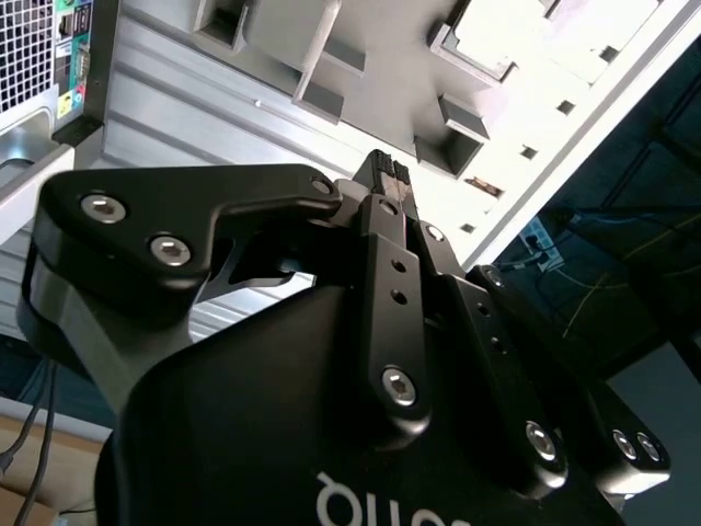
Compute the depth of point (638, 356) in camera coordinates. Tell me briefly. From the viewpoint of this photo, point (638, 356) is 160.5cm away.
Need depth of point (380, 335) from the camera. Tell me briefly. Point (380, 335) lies at roughly 7.9cm from the camera.
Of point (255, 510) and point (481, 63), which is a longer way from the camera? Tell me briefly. Looking at point (255, 510) and point (481, 63), the one further back is point (481, 63).
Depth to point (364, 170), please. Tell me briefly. Point (364, 170) lies at roughly 16.6cm from the camera.
